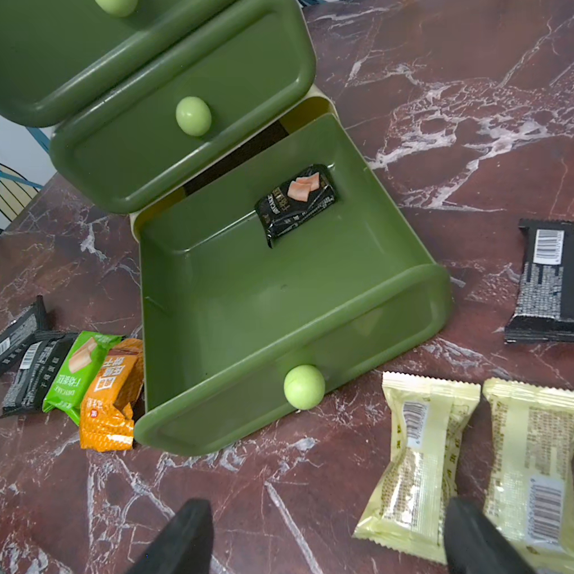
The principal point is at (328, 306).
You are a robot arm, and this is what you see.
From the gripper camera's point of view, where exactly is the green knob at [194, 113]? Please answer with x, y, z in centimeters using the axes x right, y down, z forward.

-9.1, -12.2, 26.4

